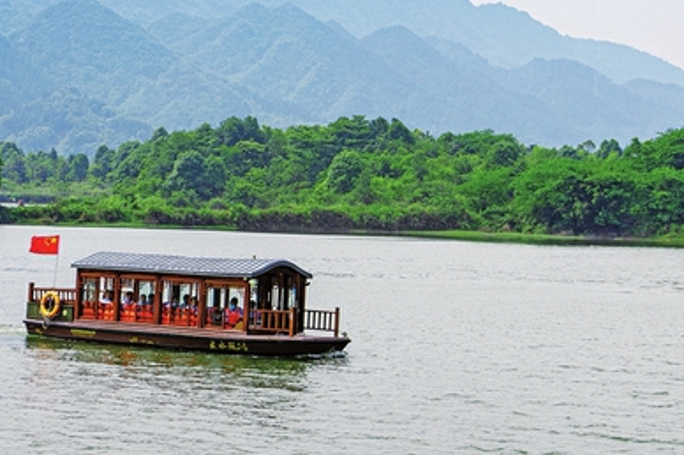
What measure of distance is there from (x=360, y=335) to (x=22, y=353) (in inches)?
635

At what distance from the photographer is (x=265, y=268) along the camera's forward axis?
2214 inches

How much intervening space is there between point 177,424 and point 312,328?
21155 mm

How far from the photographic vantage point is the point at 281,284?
57.0 meters

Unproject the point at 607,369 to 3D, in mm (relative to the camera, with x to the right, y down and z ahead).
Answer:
(9573, 5104, 54991)

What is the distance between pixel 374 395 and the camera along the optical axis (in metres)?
46.4

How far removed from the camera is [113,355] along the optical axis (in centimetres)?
5453

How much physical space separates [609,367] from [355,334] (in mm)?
13352

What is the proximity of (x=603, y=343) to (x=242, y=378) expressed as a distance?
20.6 metres

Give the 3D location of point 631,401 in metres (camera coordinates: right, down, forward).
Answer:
(8.93, 5.33, 47.04)

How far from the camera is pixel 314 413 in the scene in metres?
42.4

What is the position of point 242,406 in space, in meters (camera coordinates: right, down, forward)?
(-2.87, 5.12, 43.17)

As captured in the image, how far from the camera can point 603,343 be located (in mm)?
64451

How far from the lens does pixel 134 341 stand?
184 ft

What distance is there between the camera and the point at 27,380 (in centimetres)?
4722

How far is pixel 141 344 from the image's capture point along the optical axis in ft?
185
